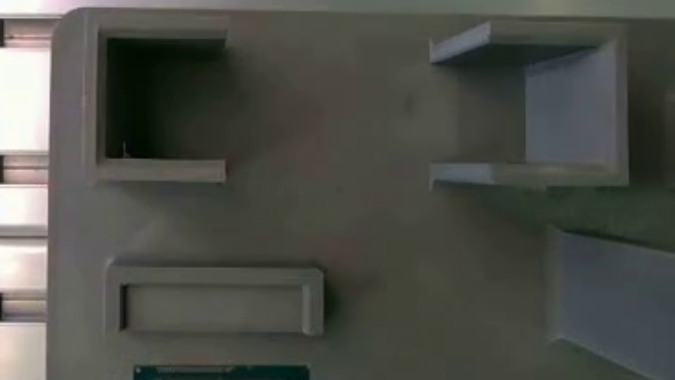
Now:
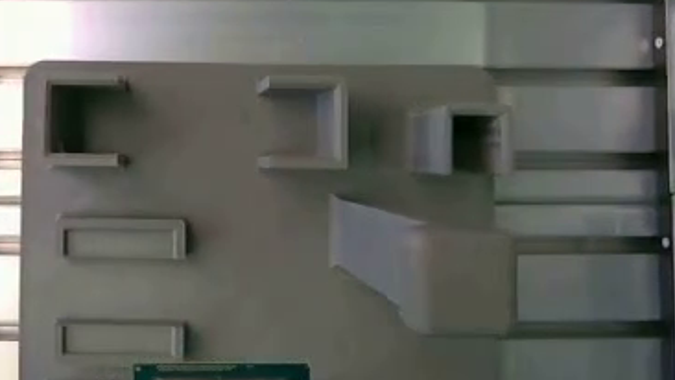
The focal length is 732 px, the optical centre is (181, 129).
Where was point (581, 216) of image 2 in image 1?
out of view
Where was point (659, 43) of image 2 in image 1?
out of view
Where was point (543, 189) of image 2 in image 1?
out of view
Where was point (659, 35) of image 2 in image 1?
out of view
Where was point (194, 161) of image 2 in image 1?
[328, 172]
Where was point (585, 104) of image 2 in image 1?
out of view
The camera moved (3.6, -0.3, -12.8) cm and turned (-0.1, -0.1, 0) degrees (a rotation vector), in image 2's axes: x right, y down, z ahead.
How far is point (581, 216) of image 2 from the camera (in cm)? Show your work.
Match in image 1: out of view, so can't triangulate
Depth by eye ~ 34.3 cm
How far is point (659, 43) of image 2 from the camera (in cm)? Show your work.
Match in image 1: out of view, so can't triangulate
Depth by eye ~ 33.9 cm
